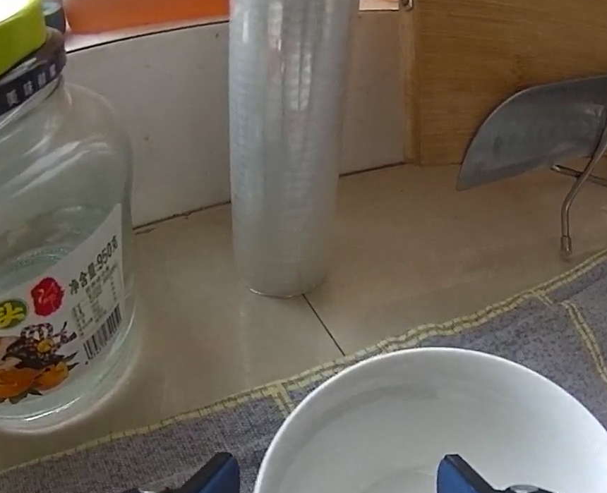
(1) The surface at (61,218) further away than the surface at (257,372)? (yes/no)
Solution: No
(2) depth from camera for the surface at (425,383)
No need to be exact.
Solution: ~163 millimeters
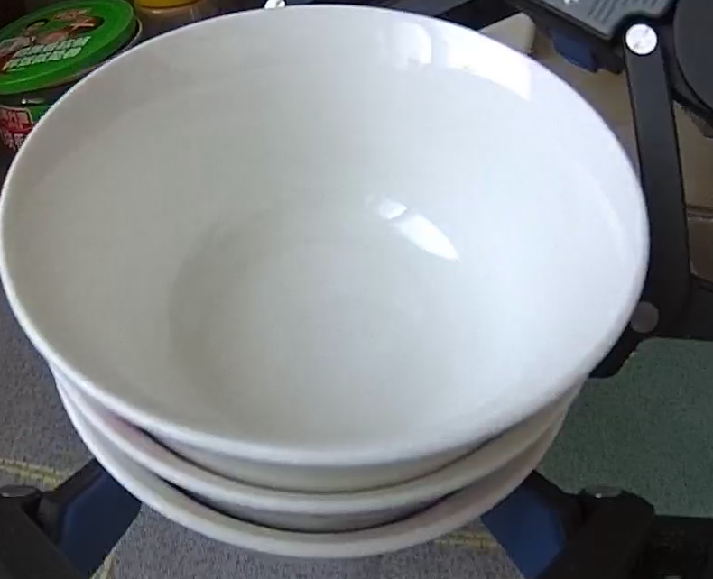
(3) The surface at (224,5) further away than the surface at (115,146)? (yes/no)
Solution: Yes
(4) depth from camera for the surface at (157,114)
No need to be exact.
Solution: ~136 millimeters
